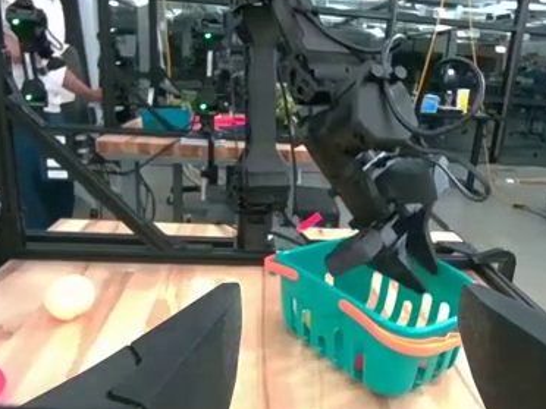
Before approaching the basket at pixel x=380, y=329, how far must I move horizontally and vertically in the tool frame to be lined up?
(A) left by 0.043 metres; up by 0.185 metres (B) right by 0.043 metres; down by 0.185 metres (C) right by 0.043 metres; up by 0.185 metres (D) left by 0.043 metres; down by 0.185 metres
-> B
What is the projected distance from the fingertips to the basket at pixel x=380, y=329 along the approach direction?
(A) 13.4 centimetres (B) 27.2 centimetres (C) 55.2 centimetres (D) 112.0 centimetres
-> B
